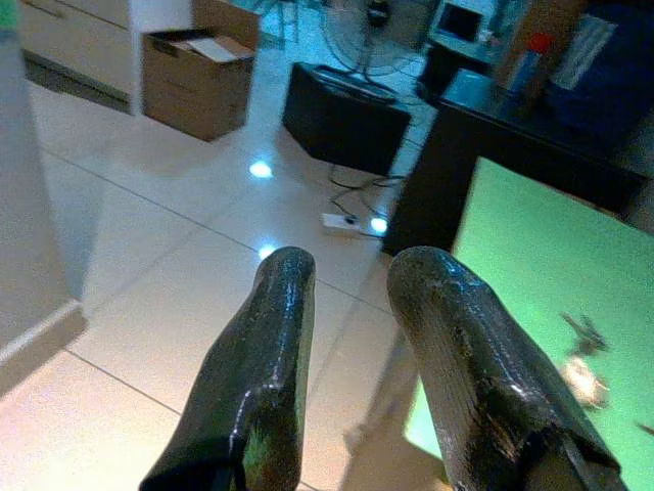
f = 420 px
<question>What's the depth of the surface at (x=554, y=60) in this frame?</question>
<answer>115.6 cm</answer>
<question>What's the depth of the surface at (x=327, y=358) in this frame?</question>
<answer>96.1 cm</answer>
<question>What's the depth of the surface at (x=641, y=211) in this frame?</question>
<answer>91.0 cm</answer>
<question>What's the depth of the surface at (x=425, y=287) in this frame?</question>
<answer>8.3 cm</answer>
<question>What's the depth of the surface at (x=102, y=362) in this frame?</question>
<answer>84.1 cm</answer>
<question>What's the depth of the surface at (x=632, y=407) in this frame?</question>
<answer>39.0 cm</answer>
